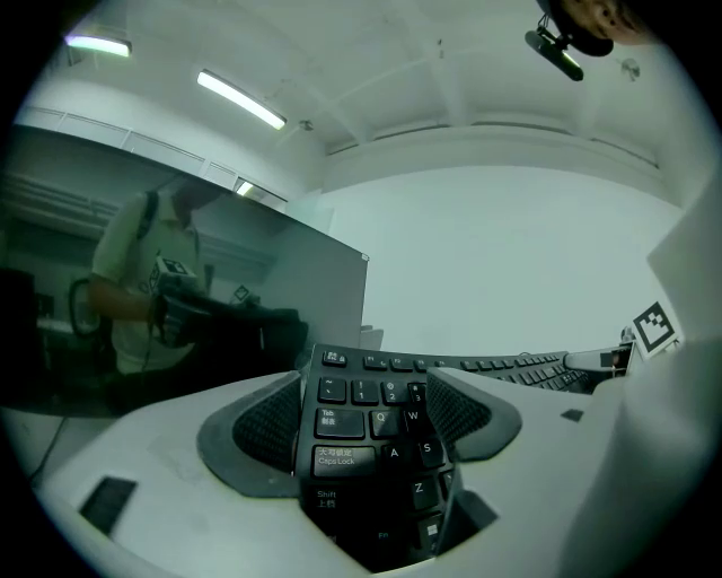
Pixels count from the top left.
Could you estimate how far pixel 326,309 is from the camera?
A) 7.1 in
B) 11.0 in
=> B)
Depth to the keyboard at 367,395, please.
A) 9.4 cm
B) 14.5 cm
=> A)
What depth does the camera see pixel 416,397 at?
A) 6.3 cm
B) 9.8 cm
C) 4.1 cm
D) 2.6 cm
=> B)
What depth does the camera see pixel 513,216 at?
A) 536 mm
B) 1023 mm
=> B)
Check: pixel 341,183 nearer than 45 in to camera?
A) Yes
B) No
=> B)
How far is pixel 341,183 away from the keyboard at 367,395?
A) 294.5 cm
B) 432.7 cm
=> A)
